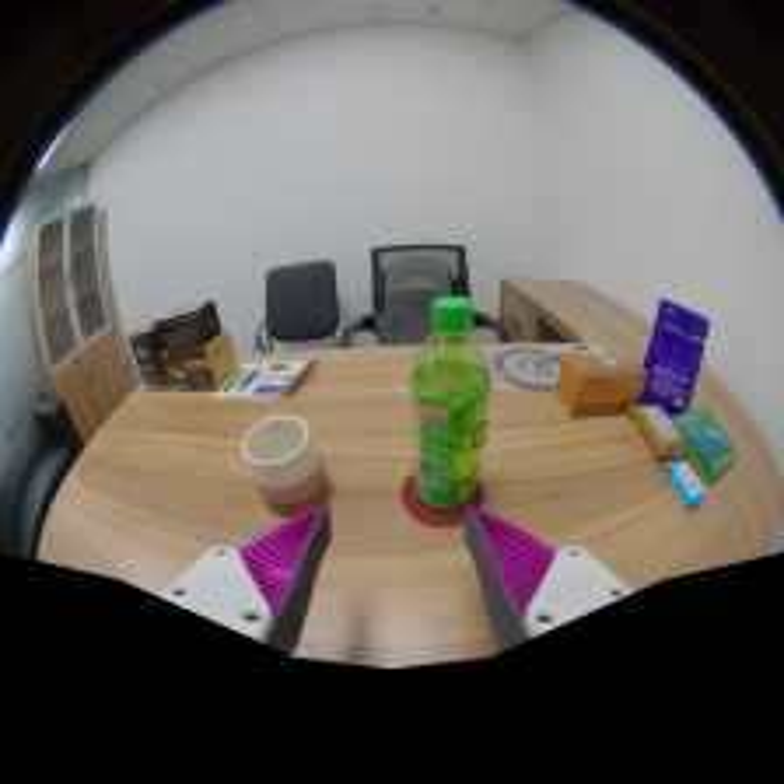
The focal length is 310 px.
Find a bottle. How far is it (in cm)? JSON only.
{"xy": [446, 411], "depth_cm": 22.8}
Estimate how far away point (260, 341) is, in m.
1.410
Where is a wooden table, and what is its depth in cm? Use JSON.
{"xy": [369, 561], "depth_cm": 24.8}
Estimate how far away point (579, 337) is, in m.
0.677
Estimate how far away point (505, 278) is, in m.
1.208
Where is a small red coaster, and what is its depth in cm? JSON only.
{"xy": [428, 516], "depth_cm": 28.7}
